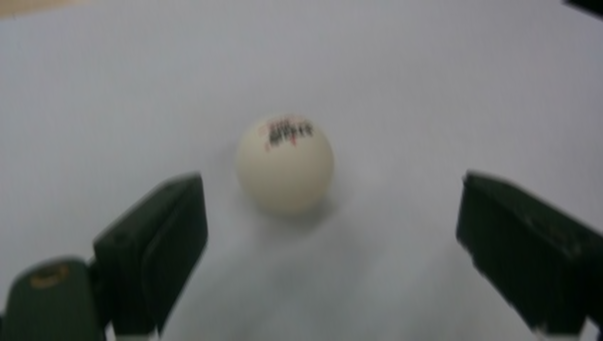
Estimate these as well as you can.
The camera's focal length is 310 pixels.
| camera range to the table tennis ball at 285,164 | 10.8 centimeters |
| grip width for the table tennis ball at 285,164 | 3.6 centimeters |
